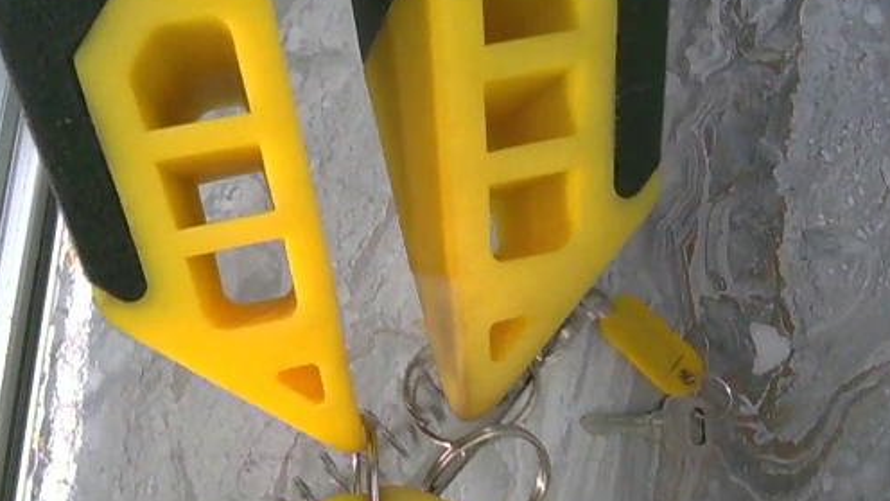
(1) If you swept your gaze across the photo from one side edge to the other, which edge, left or right, should you start from to reach the yellow tag at x=634, y=327 as early as possible?
Solution: Right.
(2) Would lifting the silver key at x=680, y=422 straight up in the picture leave it on the left side of the image?
Solution: No.
